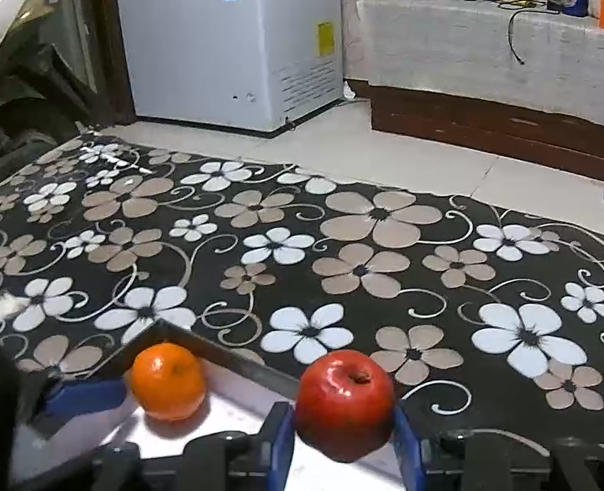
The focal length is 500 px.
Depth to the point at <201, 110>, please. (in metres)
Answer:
~2.03m
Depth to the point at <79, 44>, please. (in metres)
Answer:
~2.13m
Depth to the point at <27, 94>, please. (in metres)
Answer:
~1.24m
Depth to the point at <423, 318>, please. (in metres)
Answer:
~0.33m
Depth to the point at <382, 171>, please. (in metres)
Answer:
~1.60m
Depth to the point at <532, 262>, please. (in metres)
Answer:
~0.37m
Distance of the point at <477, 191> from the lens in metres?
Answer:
~1.45m
